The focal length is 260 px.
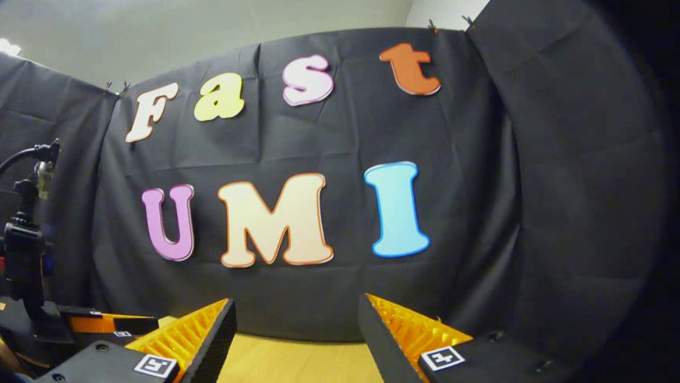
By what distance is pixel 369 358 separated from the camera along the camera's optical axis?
1.910 feet

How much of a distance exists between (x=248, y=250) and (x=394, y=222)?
0.448 m

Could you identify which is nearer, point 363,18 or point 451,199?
point 451,199

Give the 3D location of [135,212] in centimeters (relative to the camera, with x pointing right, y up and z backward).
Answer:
(-77.9, -9.6, -72.2)

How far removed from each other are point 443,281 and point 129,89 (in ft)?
5.708

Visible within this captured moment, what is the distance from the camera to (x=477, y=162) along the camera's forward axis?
73.2 cm

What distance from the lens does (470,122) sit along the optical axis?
751 millimetres

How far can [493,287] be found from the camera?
0.683 meters

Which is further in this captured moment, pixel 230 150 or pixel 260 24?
pixel 260 24

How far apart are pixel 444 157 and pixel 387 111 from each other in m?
0.249

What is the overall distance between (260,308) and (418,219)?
22.85 inches

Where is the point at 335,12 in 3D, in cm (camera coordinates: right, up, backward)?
(6.2, 185.3, -173.4)

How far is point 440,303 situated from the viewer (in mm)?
677

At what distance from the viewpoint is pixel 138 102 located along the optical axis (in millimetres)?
847

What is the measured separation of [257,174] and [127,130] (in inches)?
29.87

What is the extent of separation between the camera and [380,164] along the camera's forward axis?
752mm

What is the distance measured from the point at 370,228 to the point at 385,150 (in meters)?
0.272

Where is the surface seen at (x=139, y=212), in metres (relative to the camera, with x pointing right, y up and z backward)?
(-0.754, -0.095, -0.721)

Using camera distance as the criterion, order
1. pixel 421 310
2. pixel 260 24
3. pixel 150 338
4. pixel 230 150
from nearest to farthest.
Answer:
pixel 150 338
pixel 421 310
pixel 230 150
pixel 260 24

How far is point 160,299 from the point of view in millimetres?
675

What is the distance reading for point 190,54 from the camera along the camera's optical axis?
1.877m

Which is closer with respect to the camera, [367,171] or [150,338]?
[150,338]

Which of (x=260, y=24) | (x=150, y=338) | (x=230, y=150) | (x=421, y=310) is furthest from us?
(x=260, y=24)
